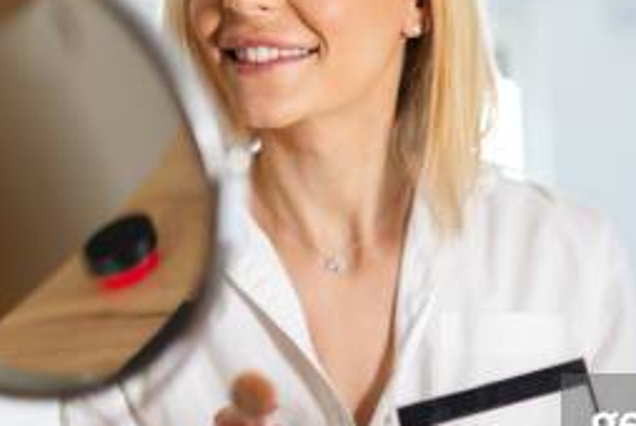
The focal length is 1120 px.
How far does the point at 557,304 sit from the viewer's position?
91 cm

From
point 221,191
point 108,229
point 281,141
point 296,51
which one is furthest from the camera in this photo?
point 281,141

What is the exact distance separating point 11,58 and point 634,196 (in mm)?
3404

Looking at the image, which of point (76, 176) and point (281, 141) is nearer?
point (76, 176)

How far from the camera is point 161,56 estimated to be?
34 cm

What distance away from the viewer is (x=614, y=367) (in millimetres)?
870

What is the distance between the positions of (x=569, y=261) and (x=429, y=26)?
0.75ft

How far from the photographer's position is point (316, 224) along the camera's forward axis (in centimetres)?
95

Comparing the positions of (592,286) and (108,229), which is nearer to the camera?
(108,229)

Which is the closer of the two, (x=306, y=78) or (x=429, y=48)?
(x=306, y=78)

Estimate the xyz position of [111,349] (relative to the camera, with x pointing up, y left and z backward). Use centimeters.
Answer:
(-5, 7, -41)

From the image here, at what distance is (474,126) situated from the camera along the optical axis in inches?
37.6

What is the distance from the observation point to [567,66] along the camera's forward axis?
3.72m

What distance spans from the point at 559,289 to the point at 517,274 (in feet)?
0.12

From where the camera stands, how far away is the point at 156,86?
1.18 ft

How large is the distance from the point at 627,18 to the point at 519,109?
19.2 inches

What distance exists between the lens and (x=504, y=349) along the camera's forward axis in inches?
35.3

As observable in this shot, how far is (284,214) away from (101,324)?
1.79 feet

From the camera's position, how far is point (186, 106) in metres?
0.34

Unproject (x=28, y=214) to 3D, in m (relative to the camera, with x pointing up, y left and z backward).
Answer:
(0.00, 0.10, -0.42)

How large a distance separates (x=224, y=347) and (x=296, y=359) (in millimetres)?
63

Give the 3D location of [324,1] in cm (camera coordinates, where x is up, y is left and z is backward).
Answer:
(15, -1, -78)

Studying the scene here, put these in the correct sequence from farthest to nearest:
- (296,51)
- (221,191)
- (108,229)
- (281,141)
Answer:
(281,141) > (296,51) > (108,229) > (221,191)
